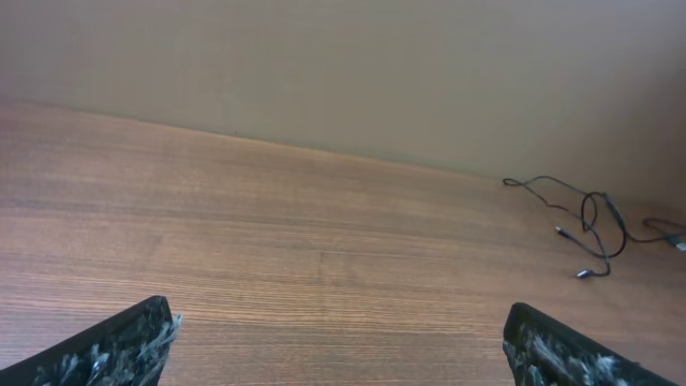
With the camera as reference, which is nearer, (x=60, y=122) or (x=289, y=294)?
(x=289, y=294)

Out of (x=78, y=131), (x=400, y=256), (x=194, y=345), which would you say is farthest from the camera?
(x=78, y=131)

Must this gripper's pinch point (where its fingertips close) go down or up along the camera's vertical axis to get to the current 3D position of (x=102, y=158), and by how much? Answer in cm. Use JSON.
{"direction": "up", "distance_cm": 8.0}

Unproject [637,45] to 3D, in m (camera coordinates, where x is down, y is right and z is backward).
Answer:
(-0.265, 0.524, -0.614)

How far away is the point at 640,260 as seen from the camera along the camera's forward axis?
564 millimetres

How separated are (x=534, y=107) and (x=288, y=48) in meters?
0.464

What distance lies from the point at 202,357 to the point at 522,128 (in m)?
0.666

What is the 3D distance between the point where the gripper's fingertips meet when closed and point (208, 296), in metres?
0.245

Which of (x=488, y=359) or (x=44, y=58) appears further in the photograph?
(x=44, y=58)

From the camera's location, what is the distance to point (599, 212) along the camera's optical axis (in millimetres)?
697

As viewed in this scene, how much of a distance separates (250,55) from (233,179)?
209mm

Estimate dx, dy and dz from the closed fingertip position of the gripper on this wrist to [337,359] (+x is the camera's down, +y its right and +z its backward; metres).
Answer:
(0.101, -0.004, -0.186)

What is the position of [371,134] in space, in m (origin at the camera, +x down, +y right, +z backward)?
(-0.110, 0.051, -0.641)

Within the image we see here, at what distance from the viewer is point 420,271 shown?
403 mm

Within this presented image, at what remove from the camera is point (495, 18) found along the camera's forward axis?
55.9cm

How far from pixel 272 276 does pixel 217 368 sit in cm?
10.5

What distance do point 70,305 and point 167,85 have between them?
0.390 metres

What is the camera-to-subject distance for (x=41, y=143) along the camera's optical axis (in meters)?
0.441

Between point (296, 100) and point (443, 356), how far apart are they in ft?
1.467

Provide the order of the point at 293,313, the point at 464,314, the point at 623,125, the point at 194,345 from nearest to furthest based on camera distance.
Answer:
the point at 194,345 → the point at 293,313 → the point at 464,314 → the point at 623,125

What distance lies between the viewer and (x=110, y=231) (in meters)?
0.342

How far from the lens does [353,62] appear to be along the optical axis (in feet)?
1.865

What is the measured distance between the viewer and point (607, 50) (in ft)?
2.011

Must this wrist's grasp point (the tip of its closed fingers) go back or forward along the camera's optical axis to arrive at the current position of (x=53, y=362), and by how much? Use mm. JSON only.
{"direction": "back", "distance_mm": 37}

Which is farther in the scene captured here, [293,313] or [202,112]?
[202,112]

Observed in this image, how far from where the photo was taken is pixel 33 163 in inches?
15.89

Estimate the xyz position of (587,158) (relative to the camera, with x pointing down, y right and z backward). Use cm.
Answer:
(-7.7, 52.0, -73.2)
